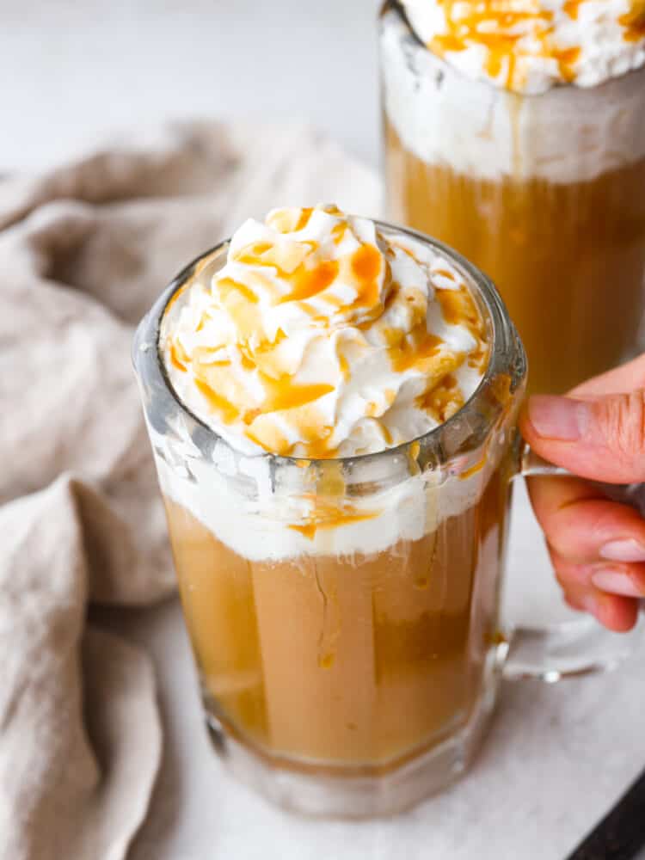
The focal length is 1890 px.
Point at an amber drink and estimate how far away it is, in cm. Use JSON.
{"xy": [336, 503], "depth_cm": 41.9}
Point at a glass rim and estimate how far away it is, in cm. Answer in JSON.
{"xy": [472, 278], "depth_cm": 46.1}
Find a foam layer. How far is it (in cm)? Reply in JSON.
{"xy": [302, 515], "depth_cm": 42.4}
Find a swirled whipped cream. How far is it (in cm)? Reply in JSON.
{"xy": [325, 337], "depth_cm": 42.4}
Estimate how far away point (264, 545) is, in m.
0.436
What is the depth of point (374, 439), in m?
0.421
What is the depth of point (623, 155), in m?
0.534
